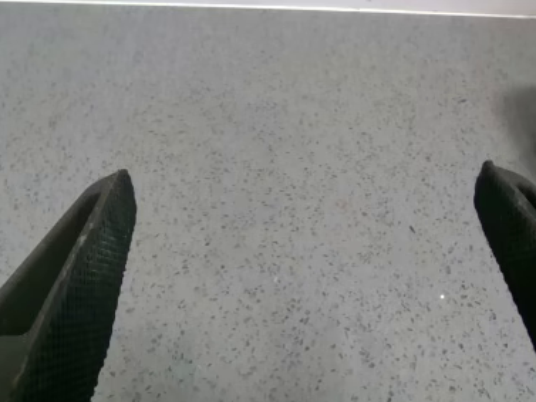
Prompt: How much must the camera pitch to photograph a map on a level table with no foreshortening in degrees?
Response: 44

